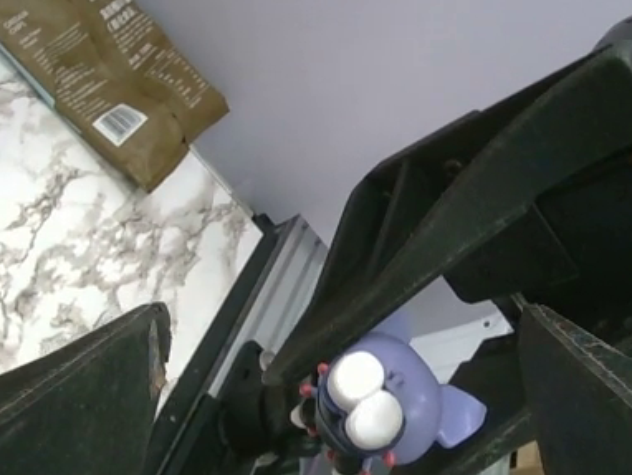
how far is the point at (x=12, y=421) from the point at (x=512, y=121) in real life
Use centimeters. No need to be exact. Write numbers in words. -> thirteen centimetres
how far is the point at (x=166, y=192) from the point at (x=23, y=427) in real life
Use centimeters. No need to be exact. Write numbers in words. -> sixty-five centimetres
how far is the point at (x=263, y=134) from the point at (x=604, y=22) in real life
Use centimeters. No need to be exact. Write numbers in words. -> forty-two centimetres
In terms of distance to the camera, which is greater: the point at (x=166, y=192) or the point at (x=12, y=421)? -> the point at (x=166, y=192)
